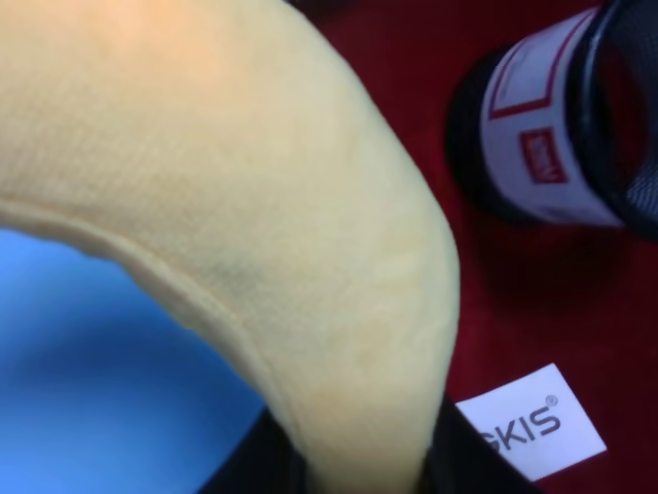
**Question:** What is the Euclidean distance between the spot at pixel x=398, y=113 and the spot at pixel x=545, y=149? Use centimetres. Digits only.
**Answer:** 7.4

**Question:** What's the distance between the spot at pixel x=635, y=338 and the spot at pixel x=394, y=104? Use centimetres. Digits only.
**Answer:** 16.6

**Question:** How much depth separates the spot at pixel x=557, y=135 from the spot at pixel x=394, y=104? Use centimetres. Digits only.
**Answer:** 6.3

**Question:** Length of the straight line joining the spot at pixel x=551, y=63 and the spot at pixel x=520, y=262? Use centimetres. Digits only.
**Answer:** 10.6

**Question:** Let me know whether the spot at pixel x=398, y=113 is farther from the camera than 60 centimetres. Write 1 for yes and 0 for no.
**Answer:** 0

**Question:** I want the one farther from the camera, the spot at pixel x=635, y=338 or the spot at pixel x=551, y=63.
**Answer:** spot at pixel x=635, y=338

**Question:** Find the depth of the spot at pixel x=545, y=149. Use centimetres. Digits only.
**Answer:** 21.3

